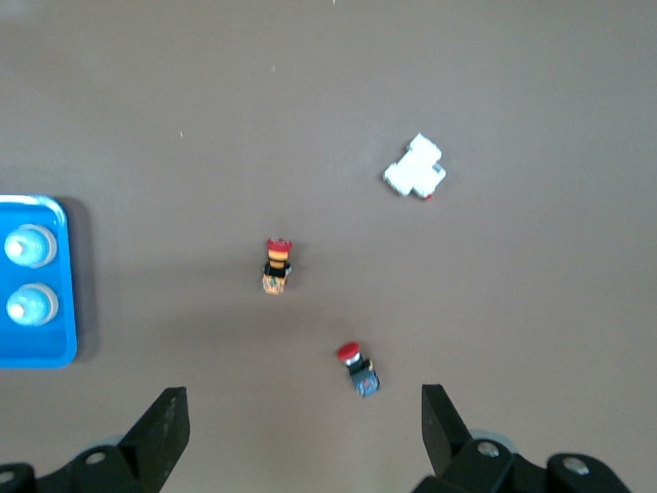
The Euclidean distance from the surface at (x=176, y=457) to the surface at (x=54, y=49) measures 67.1 centimeters.
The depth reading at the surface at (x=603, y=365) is 61.7 centimeters.
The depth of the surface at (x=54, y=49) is 57.8 centimeters.
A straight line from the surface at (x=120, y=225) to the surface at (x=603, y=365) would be 78.1 centimeters long.
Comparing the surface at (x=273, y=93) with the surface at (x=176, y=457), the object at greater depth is the surface at (x=273, y=93).
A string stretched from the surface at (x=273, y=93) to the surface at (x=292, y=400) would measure 47.2 centimeters.
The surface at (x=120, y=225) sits 60.6 centimeters from the camera.
